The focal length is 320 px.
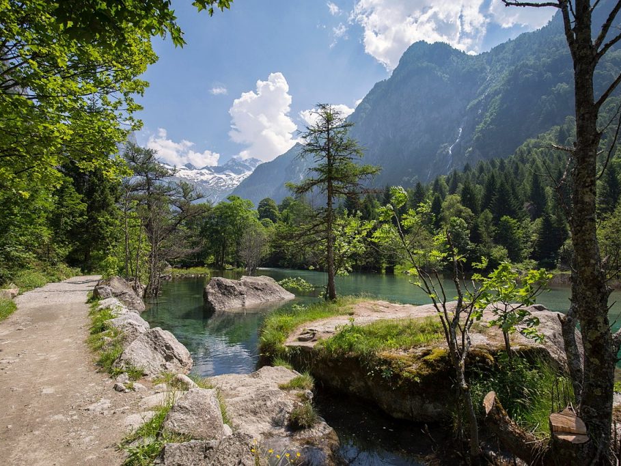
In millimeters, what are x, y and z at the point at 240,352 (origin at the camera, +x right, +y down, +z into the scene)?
(-2764, 4711, 12415)

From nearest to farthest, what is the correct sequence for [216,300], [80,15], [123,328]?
[80,15] < [123,328] < [216,300]

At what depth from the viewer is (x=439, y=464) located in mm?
5337

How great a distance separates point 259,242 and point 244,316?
23.4 meters

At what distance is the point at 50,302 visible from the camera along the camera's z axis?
46.4ft

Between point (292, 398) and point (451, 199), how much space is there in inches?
2680

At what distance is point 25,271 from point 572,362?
2650 cm

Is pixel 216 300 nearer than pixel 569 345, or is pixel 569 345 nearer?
pixel 569 345

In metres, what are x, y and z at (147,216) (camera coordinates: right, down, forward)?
(-12.72, -1.30, 24.33)

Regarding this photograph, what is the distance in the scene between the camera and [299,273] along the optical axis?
176 ft

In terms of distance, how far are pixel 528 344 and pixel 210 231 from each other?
185 ft

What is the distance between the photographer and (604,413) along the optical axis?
2.88 meters

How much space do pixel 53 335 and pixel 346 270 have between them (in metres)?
12.6

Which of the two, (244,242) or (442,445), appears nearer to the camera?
(442,445)

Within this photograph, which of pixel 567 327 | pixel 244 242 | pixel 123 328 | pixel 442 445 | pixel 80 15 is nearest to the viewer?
pixel 80 15

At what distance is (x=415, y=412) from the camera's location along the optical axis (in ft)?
21.7

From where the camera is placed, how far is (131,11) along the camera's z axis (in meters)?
3.38

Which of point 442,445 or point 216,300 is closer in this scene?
point 442,445

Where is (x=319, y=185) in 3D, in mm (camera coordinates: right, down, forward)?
(447, -2490, 16665)

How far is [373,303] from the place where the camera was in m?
15.8

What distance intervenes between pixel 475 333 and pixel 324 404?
3908 millimetres

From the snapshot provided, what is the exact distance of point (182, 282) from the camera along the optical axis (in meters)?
36.8

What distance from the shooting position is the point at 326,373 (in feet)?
27.9
